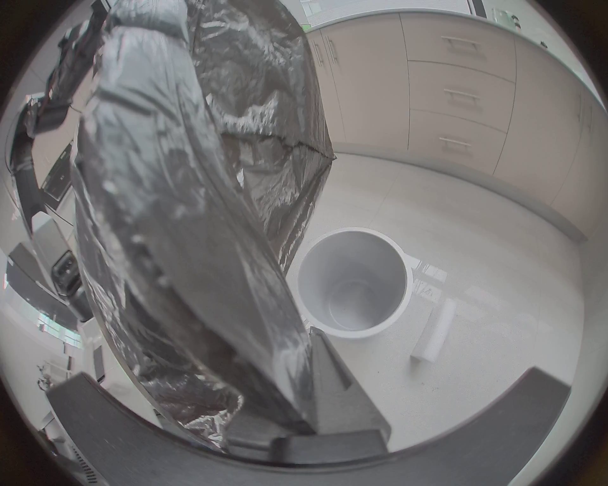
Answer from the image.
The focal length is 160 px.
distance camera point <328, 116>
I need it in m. I'd estimate 0.817 m.
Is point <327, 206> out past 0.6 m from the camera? Yes.
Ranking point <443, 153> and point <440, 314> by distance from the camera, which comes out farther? That would be point <443, 153>.
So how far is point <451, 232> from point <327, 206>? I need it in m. I'd say 0.559 m.
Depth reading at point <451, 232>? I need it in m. Roughly 0.509 m from the viewpoint.
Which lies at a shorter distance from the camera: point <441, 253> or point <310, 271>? Going with point <310, 271>.
